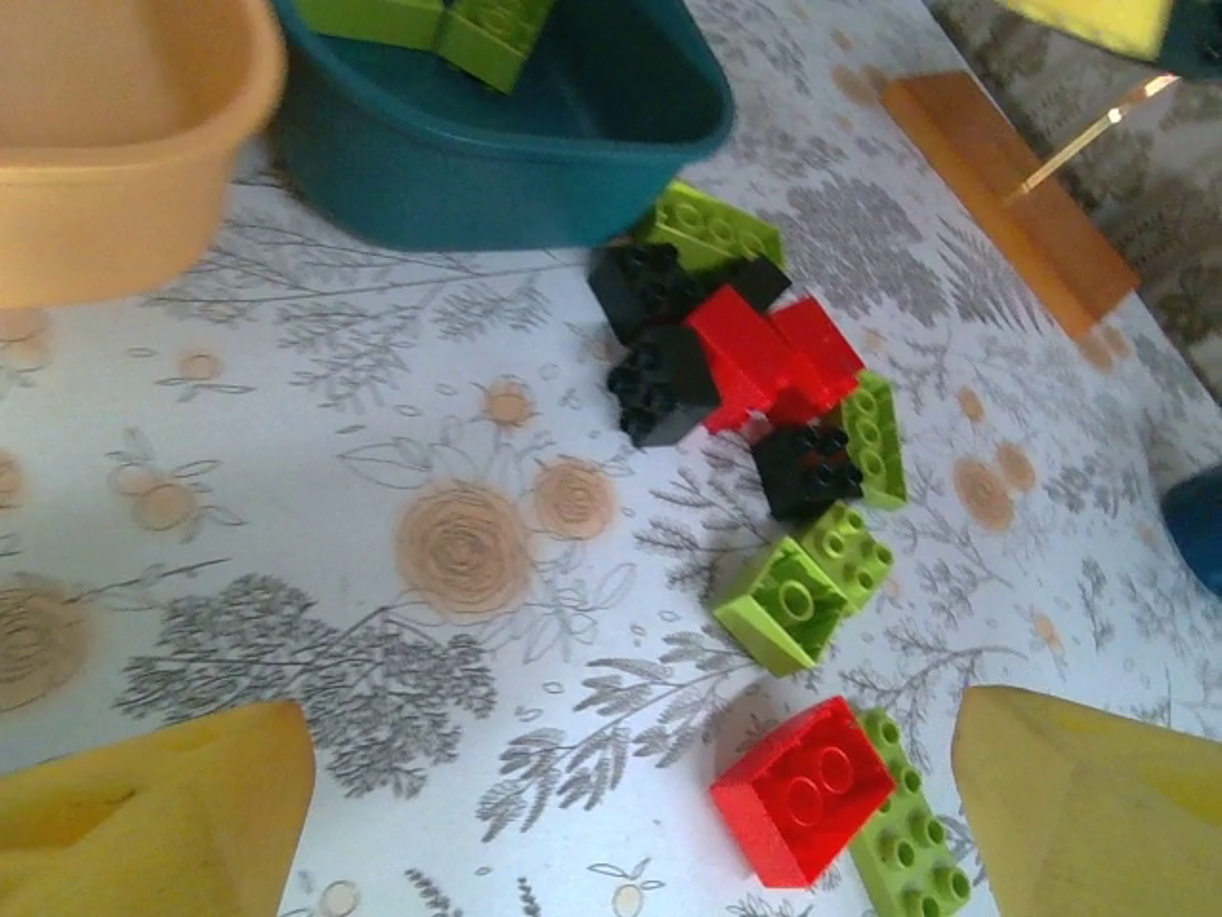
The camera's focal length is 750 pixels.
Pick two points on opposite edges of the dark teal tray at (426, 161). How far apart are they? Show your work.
Actual span ≈ 15.0 cm
Edge pixels: (275, 125), (730, 125)
Apparent span = 730 − 275 = 455 px
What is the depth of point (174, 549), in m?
0.18
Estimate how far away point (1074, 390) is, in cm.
45.2
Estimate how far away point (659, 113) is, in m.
0.30
